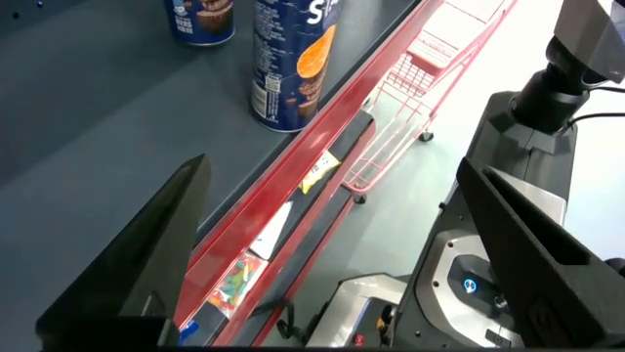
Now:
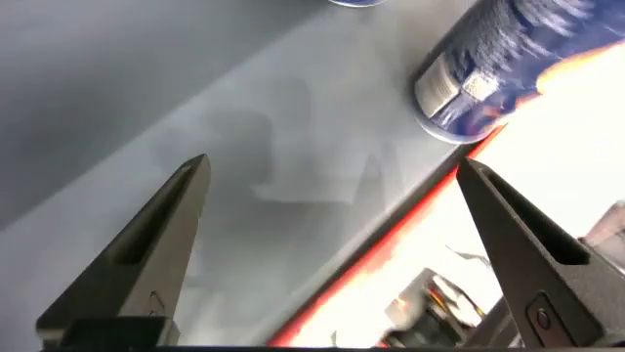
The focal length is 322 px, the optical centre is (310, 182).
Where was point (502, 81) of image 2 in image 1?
[279, 75]
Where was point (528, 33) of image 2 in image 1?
[270, 44]
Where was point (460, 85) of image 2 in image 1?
[264, 87]
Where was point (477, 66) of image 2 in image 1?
[264, 72]
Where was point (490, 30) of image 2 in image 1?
[258, 49]
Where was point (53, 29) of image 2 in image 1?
out of view
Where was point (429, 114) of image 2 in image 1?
[264, 115]
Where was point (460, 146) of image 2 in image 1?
[293, 136]
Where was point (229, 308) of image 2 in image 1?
hidden
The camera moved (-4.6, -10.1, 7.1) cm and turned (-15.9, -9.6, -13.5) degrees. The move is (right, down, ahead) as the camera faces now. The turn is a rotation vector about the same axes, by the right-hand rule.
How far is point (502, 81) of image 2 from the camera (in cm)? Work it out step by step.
Same point in image 1: (279, 75)
Lens distortion: small
With the camera's turn undone = (279, 75) rotated by (15.9, 9.6, 13.5) degrees = (374, -36)
Disparity in x = 374 - 502 = -128 px
Pixels from centre = 374 - 310 = 64 px
Depth = (focal length * move right - pixels from centre * move ahead) / disparity = (322 * (-4.6) - 64 * 7.1) / (-128) = (-1481.2 - 454.4) / (-128) = -1935.6 / (-128) = 15.1 cm
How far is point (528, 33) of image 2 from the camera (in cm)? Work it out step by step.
Same point in image 1: (270, 44)
Lens distortion: small
With the camera's turn undone = (270, 44) rotated by (15.9, 9.6, 13.5) degrees = (373, -80)
Disparity in x = 373 - 528 = -155 px
Pixels from centre = 373 - 310 = 63 px
Depth = (focal length * move right - pixels from centre * move ahead) / disparity = (322 * (-4.6) - 63 * 7.1) / (-155) = (-1481.2 - 447.3) / (-155) = -1928.5 / (-155) = 12.4 cm
